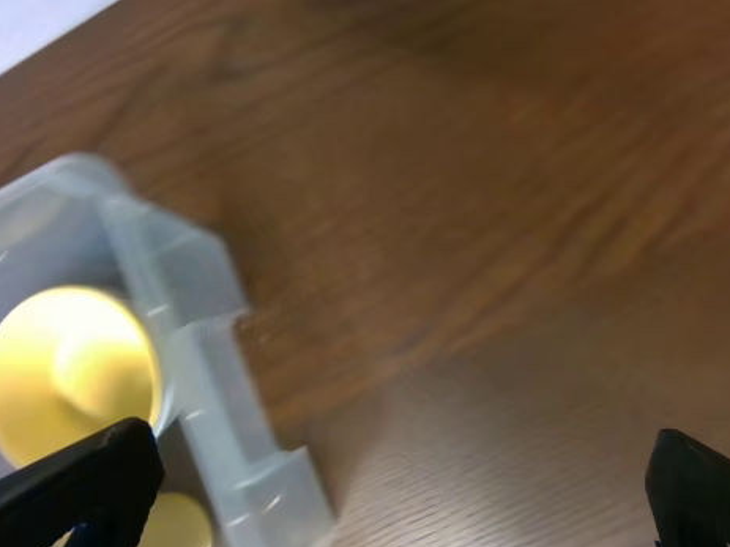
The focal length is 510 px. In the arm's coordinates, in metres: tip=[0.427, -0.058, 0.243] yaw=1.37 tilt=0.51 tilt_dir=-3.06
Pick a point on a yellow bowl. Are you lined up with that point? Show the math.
Yellow bowl: pixel (70, 371)
Spot straight below the gripper: (455, 354)
Offset right in the picture: about -0.264 m
Offset up in the picture: about -0.014 m
Picture right, in the arm's axes = (cos(yaw), sin(yaw)) = (cos(1.37), sin(1.37)) = (0.199, 0.980)
Picture up, in the arm's axes = (-sin(yaw), cos(yaw)) = (-0.980, 0.199)
Move = offset right * picture right + offset up * picture up = -0.264 * (0.199, 0.980) + (-0.014) * (-0.980, 0.199) = (-0.039, -0.262) m
New position = tip + move = (0.427, -0.058) + (-0.039, -0.262) = (0.388, -0.320) m
Length of the move = sqrt((-0.039)^2 + (-0.262)^2) = 0.265 m
Lined up (within 0.02 m)? 0.265 >= 0.02, so no
